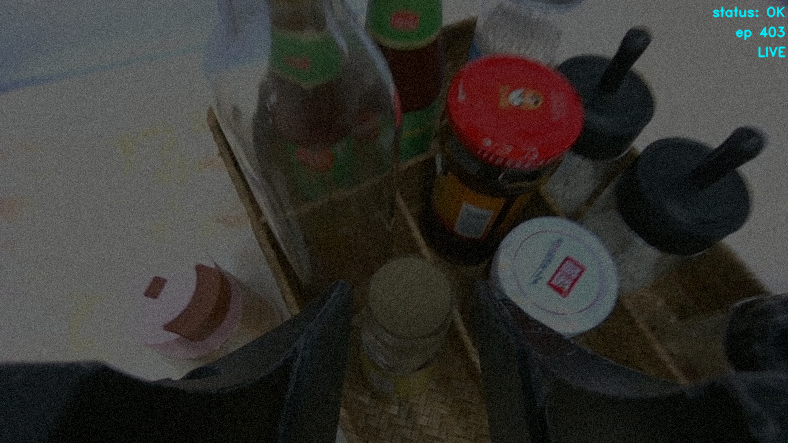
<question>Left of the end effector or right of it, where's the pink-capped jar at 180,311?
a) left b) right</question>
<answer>a)</answer>
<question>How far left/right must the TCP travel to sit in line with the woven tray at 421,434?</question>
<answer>0.2 inches to the right.</answer>
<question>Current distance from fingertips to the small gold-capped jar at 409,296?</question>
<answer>0.4 inches.</answer>
